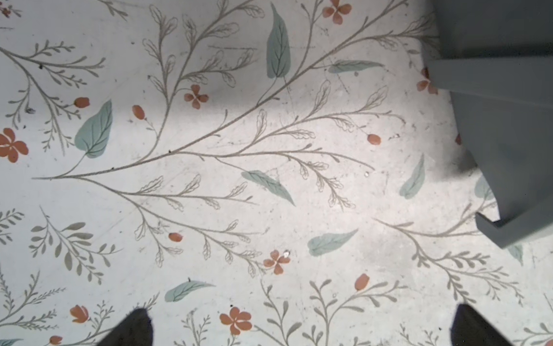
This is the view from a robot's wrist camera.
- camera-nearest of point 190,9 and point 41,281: point 190,9
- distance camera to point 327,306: 0.213 meters
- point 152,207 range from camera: 0.200 meters
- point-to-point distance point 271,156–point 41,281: 0.161 meters
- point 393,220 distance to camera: 0.195 meters
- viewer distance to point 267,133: 0.184 meters
